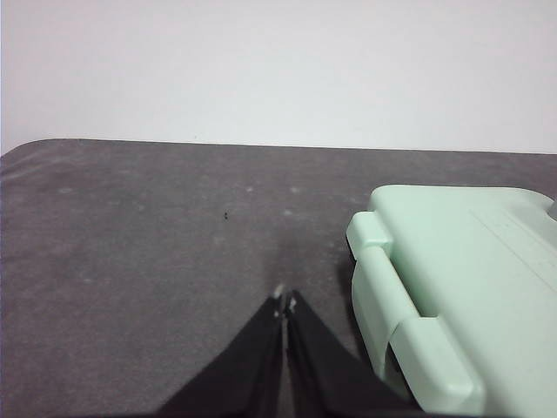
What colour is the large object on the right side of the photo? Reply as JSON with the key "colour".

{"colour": "pale mint green"}

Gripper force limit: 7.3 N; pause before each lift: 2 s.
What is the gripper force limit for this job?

7.3 N

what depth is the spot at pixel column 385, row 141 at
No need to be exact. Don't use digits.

seventy-four centimetres

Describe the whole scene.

A dark grey, slightly speckled surface fills most of the view, with a plain pale background behind it. On the right is a large pale mint-green object with rounded edges and a raised, hinge-like strip along its left side. The dark tips of a gripper reach in from the bottom edge, and the rest of the surface is mostly bare.

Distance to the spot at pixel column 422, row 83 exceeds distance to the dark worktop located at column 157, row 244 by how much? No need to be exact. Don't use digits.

twenty-nine centimetres

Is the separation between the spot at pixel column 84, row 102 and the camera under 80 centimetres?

yes

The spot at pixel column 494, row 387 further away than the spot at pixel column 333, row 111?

no

